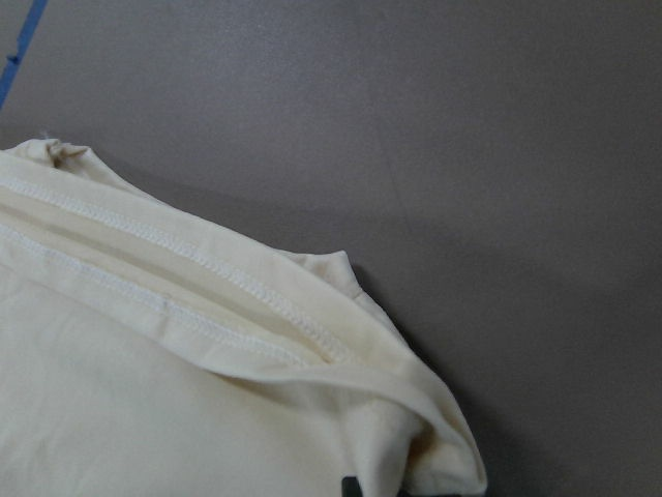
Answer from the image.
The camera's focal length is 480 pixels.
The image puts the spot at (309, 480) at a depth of 181 mm.
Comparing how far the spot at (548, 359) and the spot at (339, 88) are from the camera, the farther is the spot at (339, 88).
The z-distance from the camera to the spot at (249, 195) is 215 mm.
